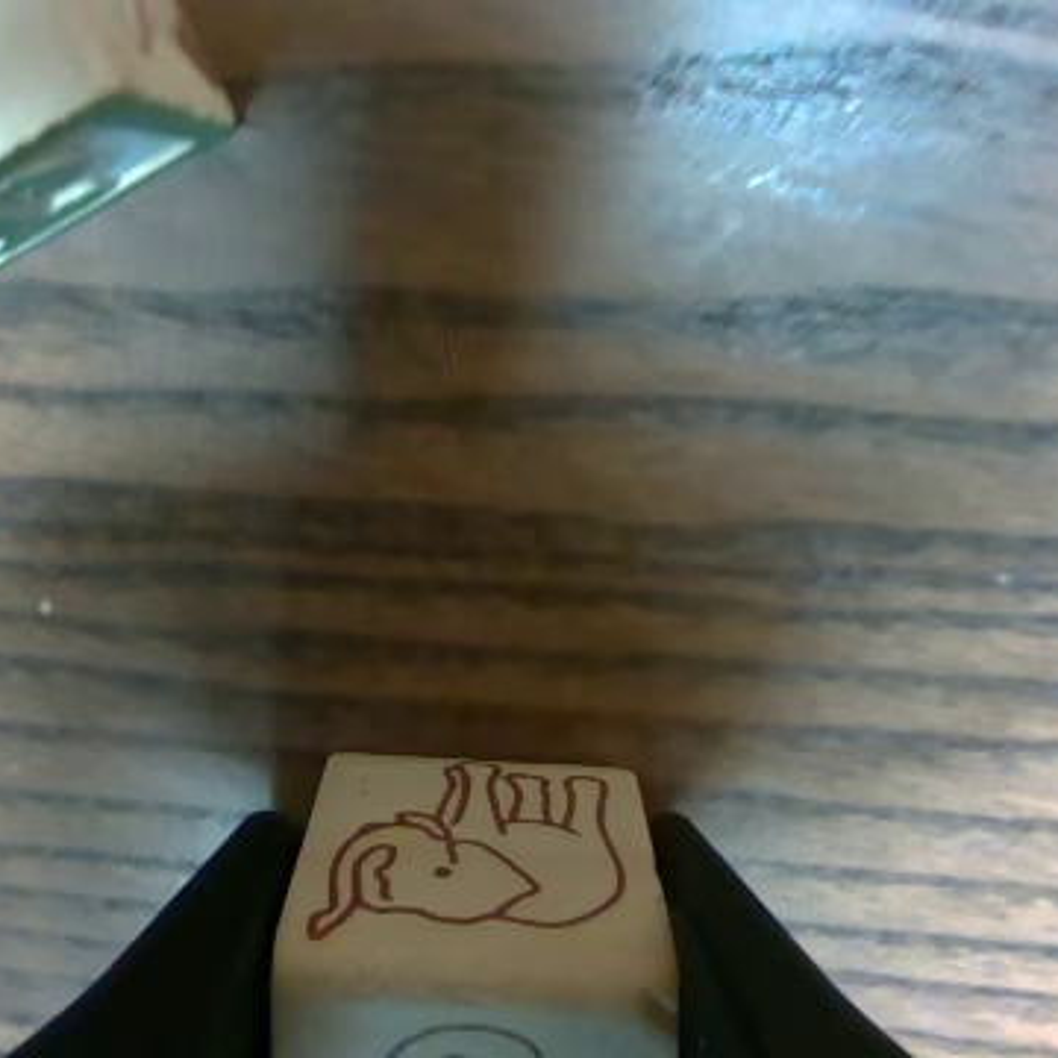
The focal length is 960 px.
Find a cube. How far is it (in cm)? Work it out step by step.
Location: (477, 944)
Endpoints: (286, 906), (662, 906)
Size in the image = 662 - 286 = 376 px
Physical size: about 3.0 cm
Depth = focal length * physical size / size in the image = 960 * 3.0 / 376 = 7.7 cm
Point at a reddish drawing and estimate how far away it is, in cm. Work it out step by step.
Location: (445, 865)
Endpoints: (335, 853), (608, 840)
Size in the image = sqrt((608 - 335)^2 + (853 - 840)^2) = 273 px
Physical size: about 2.4 cm
Depth = focal length * physical size / size in the image = 960 * 2.4 / 273 = 8.4 cm
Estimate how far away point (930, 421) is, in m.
0.084
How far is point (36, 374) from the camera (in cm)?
8.6
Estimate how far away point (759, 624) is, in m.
0.091
